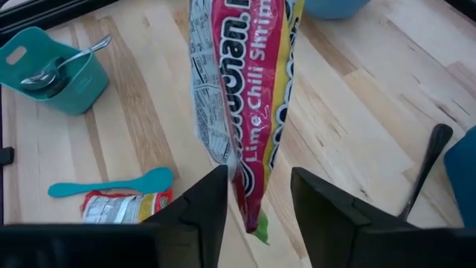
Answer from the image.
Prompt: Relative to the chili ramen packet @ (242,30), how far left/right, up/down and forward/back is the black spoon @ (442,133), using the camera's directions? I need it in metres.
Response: 0.252m to the right, 0.034m down, 0.213m forward.

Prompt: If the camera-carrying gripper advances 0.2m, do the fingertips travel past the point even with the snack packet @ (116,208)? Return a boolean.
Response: True

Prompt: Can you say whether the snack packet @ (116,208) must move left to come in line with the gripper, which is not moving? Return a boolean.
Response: False

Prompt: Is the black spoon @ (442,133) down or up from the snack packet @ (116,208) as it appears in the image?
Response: Up.

